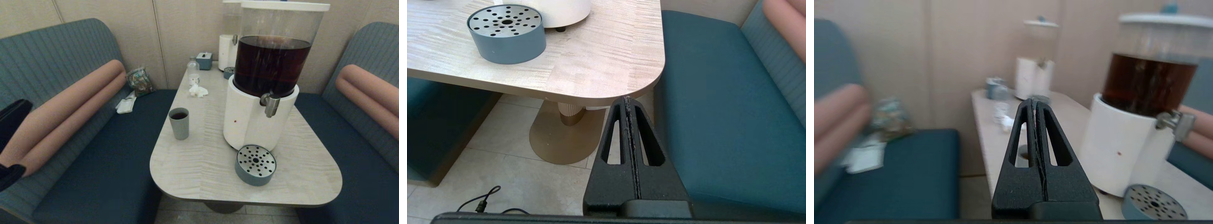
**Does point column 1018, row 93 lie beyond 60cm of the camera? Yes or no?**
yes

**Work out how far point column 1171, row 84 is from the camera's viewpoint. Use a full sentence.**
Seen from the camera, point column 1171, row 84 lies at a depth of 42.6cm.

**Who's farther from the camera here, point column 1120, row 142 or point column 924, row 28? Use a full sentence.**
In terms of distance to the camera, between point column 1120, row 142 and point column 924, row 28 the larger belongs to point column 924, row 28.

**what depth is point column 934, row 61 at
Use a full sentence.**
Point column 934, row 61 lies at roughly 120.6cm from the camera.

